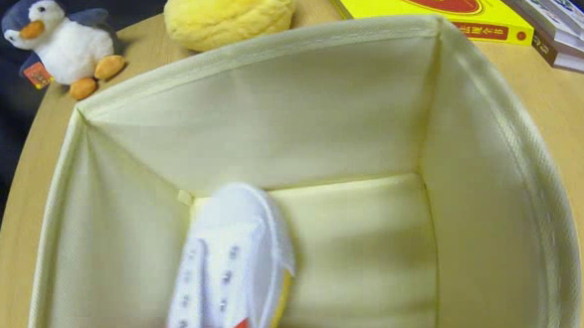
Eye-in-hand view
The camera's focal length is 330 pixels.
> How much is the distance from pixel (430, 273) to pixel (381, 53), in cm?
17.4
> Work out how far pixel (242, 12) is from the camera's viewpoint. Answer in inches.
13.0
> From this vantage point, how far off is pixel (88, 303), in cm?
12.9
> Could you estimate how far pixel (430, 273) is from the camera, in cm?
21.6
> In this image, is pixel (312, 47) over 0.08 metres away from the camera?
yes
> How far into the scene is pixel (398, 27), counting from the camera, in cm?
12.7
